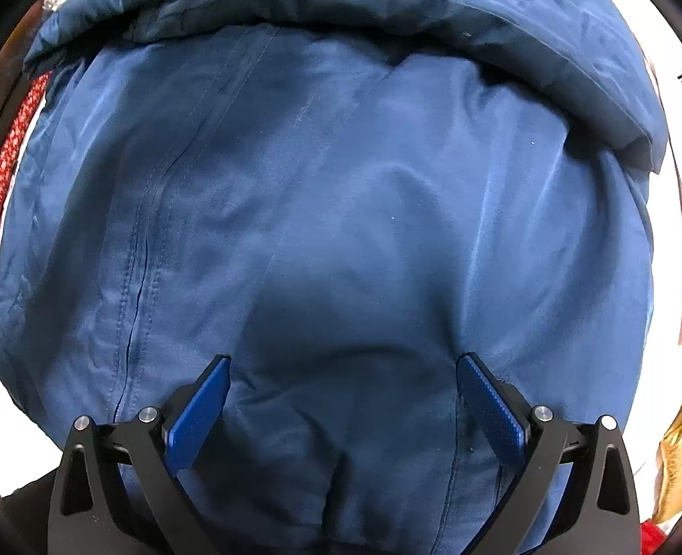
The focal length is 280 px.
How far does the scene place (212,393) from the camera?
9.1 cm

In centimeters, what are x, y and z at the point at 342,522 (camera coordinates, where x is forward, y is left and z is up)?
(13.8, 0.0, -17.2)

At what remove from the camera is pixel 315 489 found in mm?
143

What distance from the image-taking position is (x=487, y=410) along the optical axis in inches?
3.24

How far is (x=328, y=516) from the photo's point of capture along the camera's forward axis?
5.53 inches

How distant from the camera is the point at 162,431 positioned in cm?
6.0

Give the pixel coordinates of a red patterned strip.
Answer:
[10,153]

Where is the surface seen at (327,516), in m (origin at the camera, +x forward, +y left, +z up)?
(0.141, 0.010, -0.168)

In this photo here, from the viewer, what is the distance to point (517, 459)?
5.3 cm

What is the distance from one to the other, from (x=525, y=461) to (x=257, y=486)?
6.83 inches

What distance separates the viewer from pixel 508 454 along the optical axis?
0.194 ft

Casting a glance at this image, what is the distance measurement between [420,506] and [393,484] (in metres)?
0.032

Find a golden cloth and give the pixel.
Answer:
[675, 457]

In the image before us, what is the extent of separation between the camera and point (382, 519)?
13.7cm
